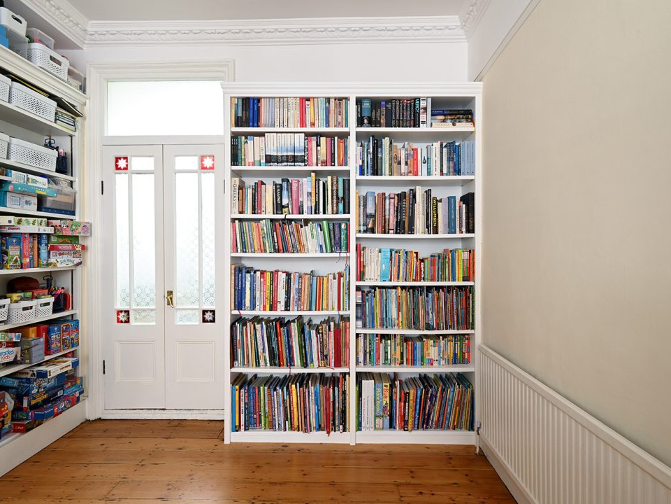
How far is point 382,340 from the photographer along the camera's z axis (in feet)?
8.73

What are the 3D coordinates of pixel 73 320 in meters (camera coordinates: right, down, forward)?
(-2.02, 0.53, 2.93)

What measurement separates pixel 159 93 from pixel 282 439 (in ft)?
9.36

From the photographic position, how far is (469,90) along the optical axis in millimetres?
2553

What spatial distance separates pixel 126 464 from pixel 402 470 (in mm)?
1737

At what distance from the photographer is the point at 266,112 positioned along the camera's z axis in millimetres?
2669

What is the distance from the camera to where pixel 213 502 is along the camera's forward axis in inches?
80.0

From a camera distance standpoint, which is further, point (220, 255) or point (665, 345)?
point (220, 255)

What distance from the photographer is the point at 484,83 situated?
2531mm

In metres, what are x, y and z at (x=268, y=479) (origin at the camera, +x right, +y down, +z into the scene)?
(-0.40, 1.34, 2.23)

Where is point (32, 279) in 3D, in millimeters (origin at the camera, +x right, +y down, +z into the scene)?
(-2089, 190, 2613)

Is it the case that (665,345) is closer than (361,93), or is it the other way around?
(665,345)

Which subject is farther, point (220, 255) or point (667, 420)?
point (220, 255)

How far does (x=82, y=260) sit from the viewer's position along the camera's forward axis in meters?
2.92

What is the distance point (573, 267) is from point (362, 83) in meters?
1.77

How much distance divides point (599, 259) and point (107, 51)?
3.60 meters

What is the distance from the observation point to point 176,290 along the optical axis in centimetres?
304

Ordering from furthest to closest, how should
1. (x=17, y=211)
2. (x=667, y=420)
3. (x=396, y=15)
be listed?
(x=396, y=15)
(x=17, y=211)
(x=667, y=420)

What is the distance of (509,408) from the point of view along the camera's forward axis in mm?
2036

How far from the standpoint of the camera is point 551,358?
1691mm

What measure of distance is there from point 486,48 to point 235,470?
311 cm

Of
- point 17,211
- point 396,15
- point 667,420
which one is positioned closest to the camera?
point 667,420

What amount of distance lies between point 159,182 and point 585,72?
2851mm
